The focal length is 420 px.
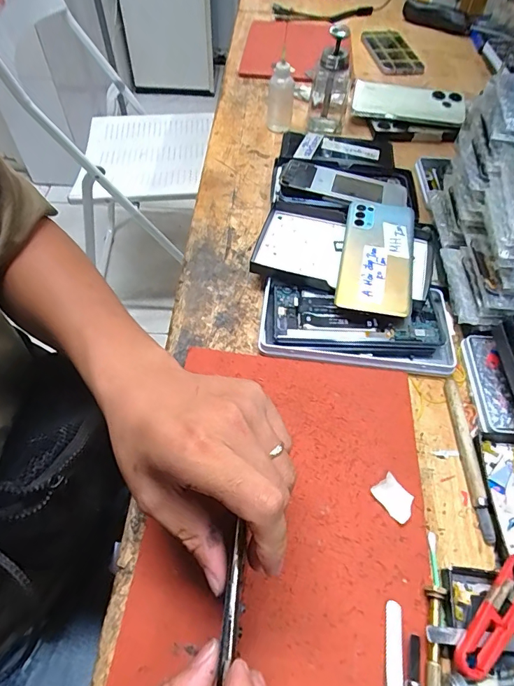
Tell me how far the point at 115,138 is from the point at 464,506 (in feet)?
3.528

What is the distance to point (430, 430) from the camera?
359 mm

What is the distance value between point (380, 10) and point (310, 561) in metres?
0.983

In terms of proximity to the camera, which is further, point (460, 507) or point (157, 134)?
point (157, 134)

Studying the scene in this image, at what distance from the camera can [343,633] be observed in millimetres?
273

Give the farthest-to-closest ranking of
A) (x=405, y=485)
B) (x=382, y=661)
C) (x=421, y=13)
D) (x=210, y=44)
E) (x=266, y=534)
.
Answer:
(x=210, y=44) > (x=421, y=13) > (x=405, y=485) > (x=382, y=661) > (x=266, y=534)

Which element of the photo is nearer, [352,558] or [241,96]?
[352,558]

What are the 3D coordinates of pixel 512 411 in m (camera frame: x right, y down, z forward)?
(0.212, 0.057, 0.350)

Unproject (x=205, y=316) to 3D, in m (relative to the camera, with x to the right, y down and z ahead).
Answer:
(-0.051, -0.027, 0.419)

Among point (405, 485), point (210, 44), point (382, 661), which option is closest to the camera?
point (382, 661)

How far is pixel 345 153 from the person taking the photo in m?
0.571

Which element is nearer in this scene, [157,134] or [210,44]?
[157,134]

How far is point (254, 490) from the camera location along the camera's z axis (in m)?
0.203

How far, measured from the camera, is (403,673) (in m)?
0.257

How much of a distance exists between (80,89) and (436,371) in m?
1.683

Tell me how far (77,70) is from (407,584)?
179.6 centimetres

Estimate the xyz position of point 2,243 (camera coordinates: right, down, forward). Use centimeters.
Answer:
(-19.9, -7.7, 32.8)

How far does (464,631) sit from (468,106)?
63.2 centimetres

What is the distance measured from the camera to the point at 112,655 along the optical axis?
26.6cm

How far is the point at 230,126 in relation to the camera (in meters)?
0.607

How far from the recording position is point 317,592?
0.286 metres

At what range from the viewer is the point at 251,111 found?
619 millimetres

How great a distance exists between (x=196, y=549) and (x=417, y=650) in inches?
6.17
